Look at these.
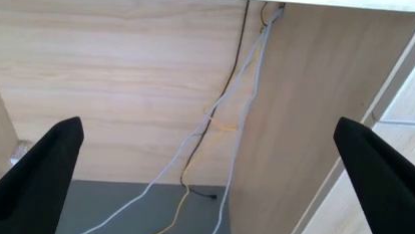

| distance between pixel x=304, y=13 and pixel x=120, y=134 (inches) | 27 |
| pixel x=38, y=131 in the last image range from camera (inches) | 42 |
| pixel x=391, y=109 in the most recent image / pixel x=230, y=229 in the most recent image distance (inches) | 34 |
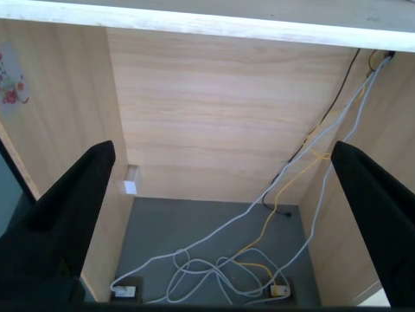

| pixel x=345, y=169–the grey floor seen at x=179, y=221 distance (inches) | 44 |
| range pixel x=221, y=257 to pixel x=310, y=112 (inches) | 25 |
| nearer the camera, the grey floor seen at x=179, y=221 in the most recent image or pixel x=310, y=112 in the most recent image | pixel x=310, y=112 in the most recent image |
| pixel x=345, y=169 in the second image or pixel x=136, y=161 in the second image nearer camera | pixel x=345, y=169 in the second image |
